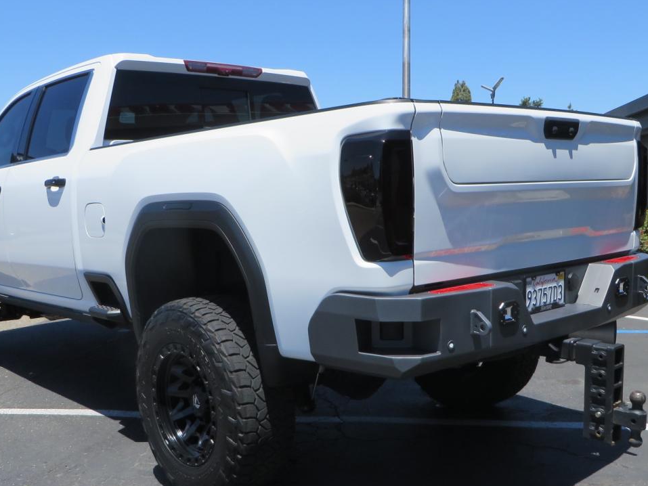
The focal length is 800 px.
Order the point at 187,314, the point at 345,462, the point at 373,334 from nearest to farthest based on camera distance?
1. the point at 373,334
2. the point at 187,314
3. the point at 345,462

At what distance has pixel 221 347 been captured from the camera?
3.43m

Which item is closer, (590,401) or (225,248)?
(590,401)

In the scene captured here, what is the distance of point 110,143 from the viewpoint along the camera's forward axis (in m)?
4.68

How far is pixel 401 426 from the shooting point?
16.5 ft

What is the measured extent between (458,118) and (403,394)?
315 centimetres

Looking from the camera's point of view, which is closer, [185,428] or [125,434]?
[185,428]

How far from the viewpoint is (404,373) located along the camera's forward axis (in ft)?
9.34

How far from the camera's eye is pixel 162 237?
3926mm

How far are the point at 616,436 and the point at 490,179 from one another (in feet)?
4.09

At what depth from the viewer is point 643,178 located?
419 cm

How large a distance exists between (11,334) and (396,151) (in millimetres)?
6896

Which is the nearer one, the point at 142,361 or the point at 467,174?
the point at 467,174

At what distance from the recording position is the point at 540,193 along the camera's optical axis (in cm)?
344

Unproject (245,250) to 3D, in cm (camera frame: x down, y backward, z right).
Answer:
(3, -332, -33)

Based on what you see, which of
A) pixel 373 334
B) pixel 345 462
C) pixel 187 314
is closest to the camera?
pixel 373 334

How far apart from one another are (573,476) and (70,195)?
3.14 meters

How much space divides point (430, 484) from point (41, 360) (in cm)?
446

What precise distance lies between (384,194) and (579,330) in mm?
1340

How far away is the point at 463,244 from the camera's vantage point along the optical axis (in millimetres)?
3118

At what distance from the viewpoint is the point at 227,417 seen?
3.39 metres

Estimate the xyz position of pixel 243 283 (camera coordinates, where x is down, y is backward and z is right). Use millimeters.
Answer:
(211, -4109, -414)

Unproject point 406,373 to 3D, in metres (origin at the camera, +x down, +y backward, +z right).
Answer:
(0.47, -2.86, 0.30)
